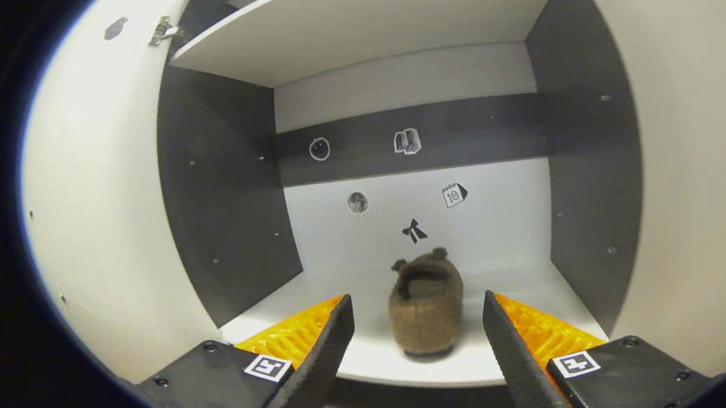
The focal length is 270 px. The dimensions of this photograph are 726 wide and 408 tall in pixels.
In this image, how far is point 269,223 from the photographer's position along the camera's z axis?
0.485 meters

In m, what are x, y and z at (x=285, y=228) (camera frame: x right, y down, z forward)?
(-0.160, 0.059, 0.530)

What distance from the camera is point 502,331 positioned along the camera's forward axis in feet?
0.321

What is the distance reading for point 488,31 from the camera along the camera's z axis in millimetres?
294

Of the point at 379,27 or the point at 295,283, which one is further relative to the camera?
the point at 295,283

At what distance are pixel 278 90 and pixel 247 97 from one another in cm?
8.5

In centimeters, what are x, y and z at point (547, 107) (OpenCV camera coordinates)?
(26.6, -16.2, 29.7)

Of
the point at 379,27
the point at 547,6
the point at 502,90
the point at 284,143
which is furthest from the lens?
the point at 284,143

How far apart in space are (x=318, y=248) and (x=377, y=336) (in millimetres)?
274

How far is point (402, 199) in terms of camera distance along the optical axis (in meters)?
0.447

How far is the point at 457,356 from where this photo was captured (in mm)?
220

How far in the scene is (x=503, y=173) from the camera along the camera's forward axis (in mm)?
376

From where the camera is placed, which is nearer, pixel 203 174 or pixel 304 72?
pixel 203 174

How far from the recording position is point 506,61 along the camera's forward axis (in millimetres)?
331

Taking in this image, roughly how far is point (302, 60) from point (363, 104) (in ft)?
0.472

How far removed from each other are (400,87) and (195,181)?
36.9cm

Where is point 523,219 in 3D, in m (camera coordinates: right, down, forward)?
(0.260, 0.033, 0.377)

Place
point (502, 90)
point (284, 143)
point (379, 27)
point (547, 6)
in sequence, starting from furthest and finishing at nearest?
point (284, 143)
point (502, 90)
point (379, 27)
point (547, 6)

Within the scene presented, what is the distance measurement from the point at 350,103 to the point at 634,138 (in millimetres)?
429

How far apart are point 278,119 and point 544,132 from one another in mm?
502

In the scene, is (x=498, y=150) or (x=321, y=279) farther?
(x=321, y=279)

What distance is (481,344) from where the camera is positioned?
0.227 metres

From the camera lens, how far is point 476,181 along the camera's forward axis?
396 mm
